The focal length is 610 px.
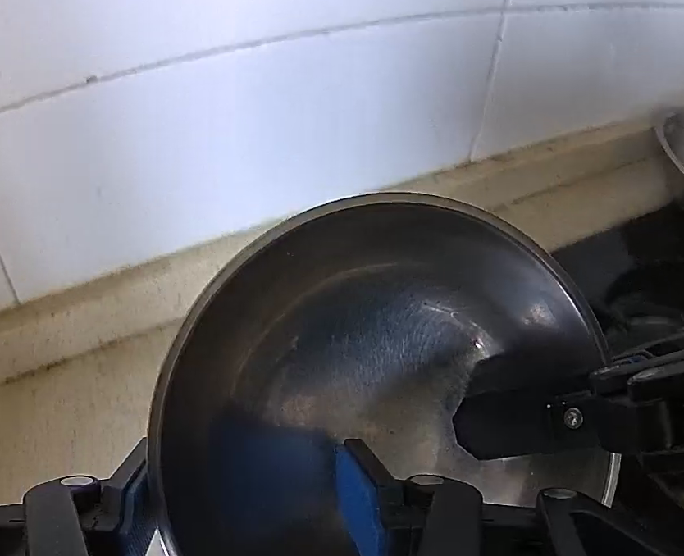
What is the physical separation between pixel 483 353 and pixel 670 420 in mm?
74

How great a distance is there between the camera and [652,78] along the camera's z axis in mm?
513

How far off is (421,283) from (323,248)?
2.9 cm

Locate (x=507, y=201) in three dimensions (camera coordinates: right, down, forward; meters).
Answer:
(0.135, -0.063, 0.487)

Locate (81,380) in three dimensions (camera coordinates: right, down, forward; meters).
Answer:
(-0.154, 0.060, 0.340)

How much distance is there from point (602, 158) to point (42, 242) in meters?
0.47

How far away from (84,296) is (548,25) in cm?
35.6

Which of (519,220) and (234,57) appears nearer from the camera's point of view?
(234,57)

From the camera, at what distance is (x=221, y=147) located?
12.86 inches

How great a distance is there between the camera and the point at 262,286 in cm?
14.9

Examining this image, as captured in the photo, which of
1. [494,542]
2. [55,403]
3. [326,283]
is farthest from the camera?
[55,403]

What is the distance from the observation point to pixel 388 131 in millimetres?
387

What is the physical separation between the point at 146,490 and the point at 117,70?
214 mm

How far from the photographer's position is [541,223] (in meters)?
0.48

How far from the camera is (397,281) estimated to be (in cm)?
16.3

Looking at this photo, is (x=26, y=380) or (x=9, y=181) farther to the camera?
(x=26, y=380)

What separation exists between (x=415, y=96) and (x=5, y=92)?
0.794 ft

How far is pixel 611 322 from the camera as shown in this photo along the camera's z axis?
323mm

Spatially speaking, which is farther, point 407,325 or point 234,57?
point 234,57

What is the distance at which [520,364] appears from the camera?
163 millimetres

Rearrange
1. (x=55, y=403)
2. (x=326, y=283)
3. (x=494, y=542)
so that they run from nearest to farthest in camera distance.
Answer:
(x=494, y=542) < (x=326, y=283) < (x=55, y=403)

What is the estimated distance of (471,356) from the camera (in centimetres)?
16.7

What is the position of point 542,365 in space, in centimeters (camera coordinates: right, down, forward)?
(5.5, 2.3, 16.0)
